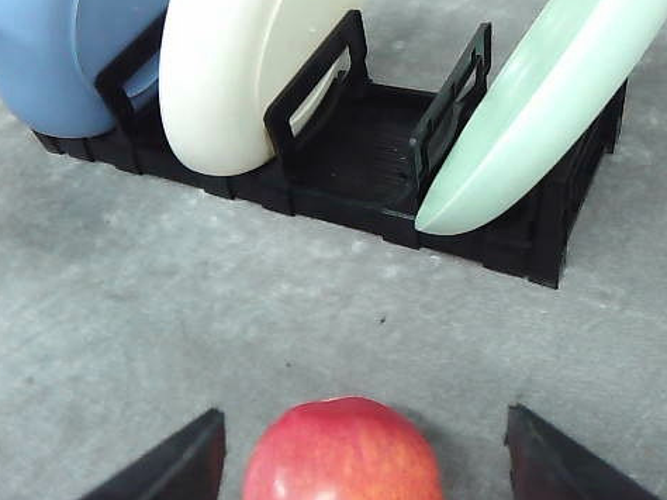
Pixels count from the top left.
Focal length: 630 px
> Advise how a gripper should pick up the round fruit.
Grip its sides gently to avoid bruising.
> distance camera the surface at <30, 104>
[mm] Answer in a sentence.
The distance between the lens and the surface at <30, 104> is 397 mm.
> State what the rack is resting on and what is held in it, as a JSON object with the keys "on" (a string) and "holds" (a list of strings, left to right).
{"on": "grey surface", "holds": ["blue dish", "cream dish", "pale green dish"]}
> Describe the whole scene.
A black rack holding blue, cream and pale green dishes stands on a mottled grey surface. A round red fruit that looks like an apple sits in front, between the two dark fingers of a gripper. One slot in the rack is empty.
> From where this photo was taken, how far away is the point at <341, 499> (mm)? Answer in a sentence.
The point at <341, 499> lies at roughly 215 mm from the camera.
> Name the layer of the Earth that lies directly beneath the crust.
The mantle
